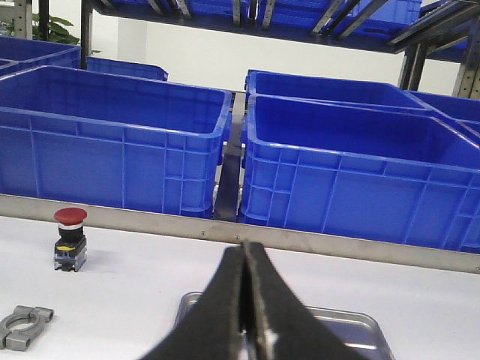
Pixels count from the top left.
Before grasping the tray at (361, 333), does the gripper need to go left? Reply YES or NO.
NO
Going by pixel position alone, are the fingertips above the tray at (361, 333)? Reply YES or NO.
YES
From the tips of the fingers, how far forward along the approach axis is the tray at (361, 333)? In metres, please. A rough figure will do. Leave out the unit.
0.24
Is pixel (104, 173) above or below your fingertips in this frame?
above
